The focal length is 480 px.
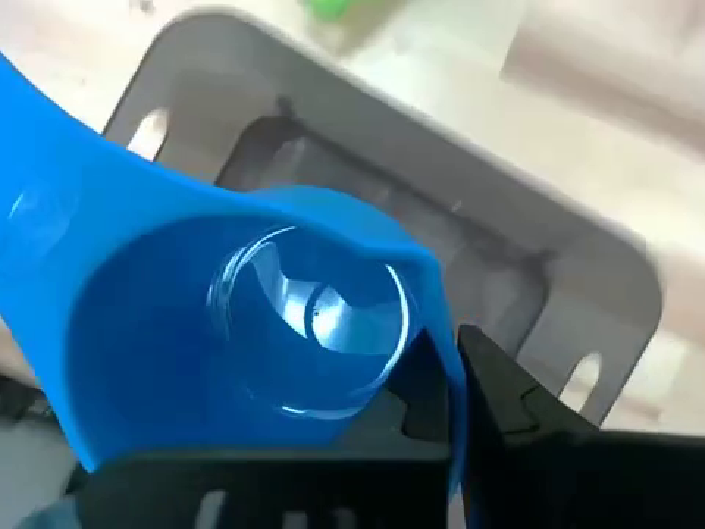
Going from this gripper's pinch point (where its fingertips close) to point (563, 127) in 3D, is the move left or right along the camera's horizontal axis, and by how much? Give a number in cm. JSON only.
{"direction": "right", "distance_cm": 8.5}

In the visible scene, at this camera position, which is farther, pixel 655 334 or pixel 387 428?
pixel 655 334

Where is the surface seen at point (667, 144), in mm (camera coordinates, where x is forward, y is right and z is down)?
(225, 159, -60)

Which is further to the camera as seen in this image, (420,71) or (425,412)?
(420,71)

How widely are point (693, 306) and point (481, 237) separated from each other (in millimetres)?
116

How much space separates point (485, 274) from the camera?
235 millimetres

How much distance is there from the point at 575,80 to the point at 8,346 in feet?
1.040

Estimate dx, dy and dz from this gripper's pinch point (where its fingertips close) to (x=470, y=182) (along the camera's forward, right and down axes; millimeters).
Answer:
(127, 39, -60)

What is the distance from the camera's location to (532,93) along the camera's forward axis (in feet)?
0.756

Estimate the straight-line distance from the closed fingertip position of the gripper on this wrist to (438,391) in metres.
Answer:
0.036

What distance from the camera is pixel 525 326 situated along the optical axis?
0.770ft

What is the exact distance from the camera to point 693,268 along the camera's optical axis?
227 mm

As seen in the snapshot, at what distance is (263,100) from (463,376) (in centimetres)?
20.0

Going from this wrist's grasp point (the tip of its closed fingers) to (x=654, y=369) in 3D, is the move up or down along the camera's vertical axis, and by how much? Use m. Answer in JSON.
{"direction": "down", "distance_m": 0.035}

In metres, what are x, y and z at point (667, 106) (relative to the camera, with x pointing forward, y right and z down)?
(0.225, 0.158, -0.080)

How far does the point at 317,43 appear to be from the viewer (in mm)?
238

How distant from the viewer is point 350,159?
0.239 metres

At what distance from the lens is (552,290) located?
23.3 centimetres

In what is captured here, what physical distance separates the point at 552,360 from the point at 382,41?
0.596 feet

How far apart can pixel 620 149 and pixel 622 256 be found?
5.4cm

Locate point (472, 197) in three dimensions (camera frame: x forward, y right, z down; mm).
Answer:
(235, 60, -33)

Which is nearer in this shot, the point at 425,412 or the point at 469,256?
the point at 425,412

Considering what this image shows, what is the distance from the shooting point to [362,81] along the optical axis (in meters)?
0.237

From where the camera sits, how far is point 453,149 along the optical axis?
0.770ft

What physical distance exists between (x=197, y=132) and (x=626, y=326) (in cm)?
23.8
